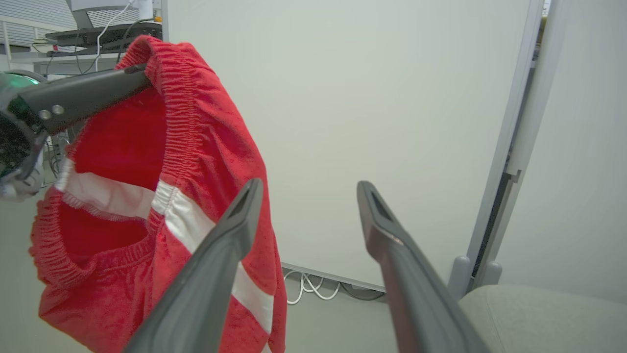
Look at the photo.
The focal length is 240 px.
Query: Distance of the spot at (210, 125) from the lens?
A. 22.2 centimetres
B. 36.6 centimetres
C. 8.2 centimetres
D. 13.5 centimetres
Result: D
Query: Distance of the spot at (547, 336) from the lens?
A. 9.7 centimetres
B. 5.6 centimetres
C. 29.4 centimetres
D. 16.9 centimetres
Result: C
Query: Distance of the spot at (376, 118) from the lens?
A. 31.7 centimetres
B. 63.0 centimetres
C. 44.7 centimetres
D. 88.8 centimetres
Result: B
